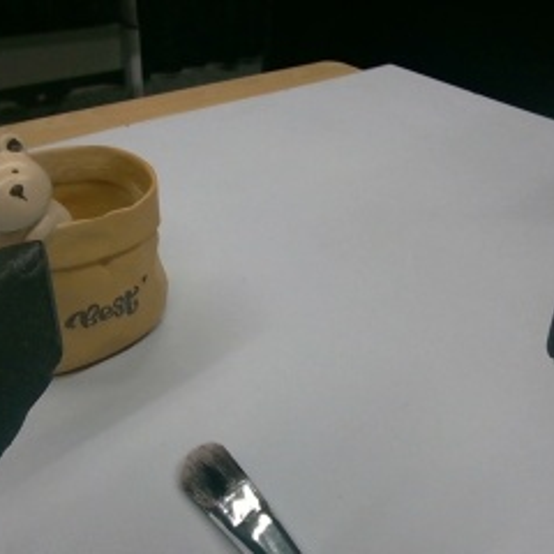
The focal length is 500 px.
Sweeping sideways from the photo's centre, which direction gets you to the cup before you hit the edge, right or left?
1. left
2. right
1

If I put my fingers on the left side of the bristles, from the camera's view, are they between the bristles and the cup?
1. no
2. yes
2

